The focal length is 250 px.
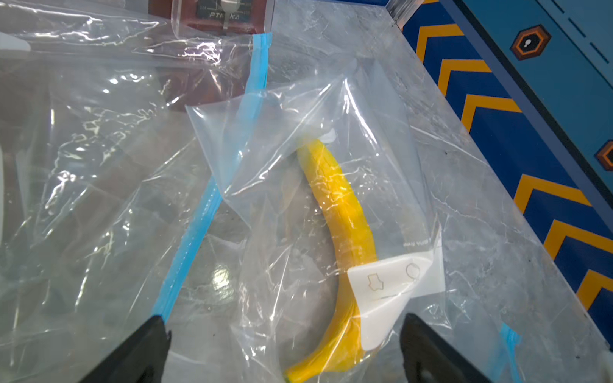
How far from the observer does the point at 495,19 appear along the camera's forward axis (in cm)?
45.3

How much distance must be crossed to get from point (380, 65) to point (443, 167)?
17.7 centimetres

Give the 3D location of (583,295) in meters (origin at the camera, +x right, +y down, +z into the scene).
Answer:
(0.455, 0.159, 0.466)

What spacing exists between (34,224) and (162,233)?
0.247ft

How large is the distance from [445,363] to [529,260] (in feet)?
1.359

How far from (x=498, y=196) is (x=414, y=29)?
36.6 centimetres

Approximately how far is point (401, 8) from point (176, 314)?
25.51 inches

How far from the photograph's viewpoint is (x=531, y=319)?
340 mm

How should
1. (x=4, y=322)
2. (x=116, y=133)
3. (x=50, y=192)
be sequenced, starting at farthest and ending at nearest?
(x=116, y=133) → (x=50, y=192) → (x=4, y=322)

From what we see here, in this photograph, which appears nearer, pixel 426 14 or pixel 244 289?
pixel 244 289

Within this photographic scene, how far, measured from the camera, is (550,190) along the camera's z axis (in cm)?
46.0

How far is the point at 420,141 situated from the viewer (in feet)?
1.252

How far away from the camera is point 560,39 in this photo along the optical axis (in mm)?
405

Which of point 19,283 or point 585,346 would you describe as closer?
point 19,283

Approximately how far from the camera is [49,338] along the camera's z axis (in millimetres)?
136

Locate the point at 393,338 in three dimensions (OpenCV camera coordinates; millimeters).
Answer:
(77, 124, 240)

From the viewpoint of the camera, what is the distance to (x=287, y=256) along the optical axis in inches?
8.76

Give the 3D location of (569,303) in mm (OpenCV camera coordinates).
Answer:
(361, 145, 389)

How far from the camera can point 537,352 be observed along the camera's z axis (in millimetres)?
321

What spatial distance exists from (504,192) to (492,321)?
0.208 meters

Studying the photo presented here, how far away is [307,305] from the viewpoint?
21.5cm

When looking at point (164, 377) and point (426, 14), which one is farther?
point (426, 14)

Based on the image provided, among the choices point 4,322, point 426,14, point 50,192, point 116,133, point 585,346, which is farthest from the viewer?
point 426,14
